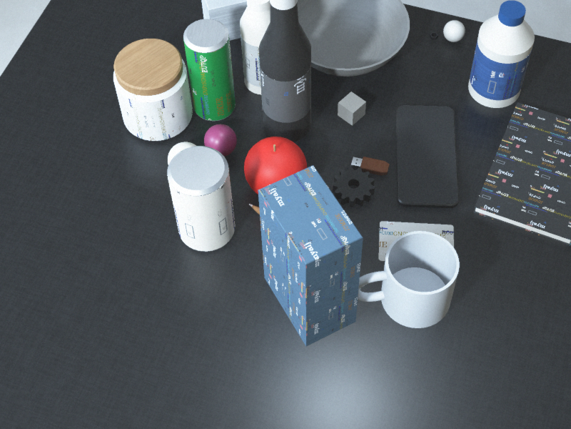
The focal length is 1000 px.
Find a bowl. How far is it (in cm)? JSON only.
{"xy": [353, 33], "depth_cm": 133.4}
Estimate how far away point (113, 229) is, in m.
1.177
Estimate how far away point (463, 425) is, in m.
1.037
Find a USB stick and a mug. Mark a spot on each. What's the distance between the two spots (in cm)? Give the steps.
USB stick: pixel (371, 165), depth ≈ 121.0 cm
Mug: pixel (417, 272), depth ≈ 113.2 cm
Offset across the image ≈ 13.3 cm
Depth offset = 121.0 − 113.2 = 7.8 cm
Straight-line distance = √(offset across the image² + depth offset²) = √(13.3² + 7.8²) = 15.4 cm
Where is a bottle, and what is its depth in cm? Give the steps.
Position in the image: (501, 56)
Edges: (476, 47), (528, 60)
Size in pixels = √((528 − 476)² + (60 − 47)²) = 54 px
Physical size ≈ 6.4 cm
Depth = focal length × physical size ÷ size in pixels = 1000 × 6.4 ÷ 54 = 118.5 cm
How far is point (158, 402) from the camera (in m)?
1.057
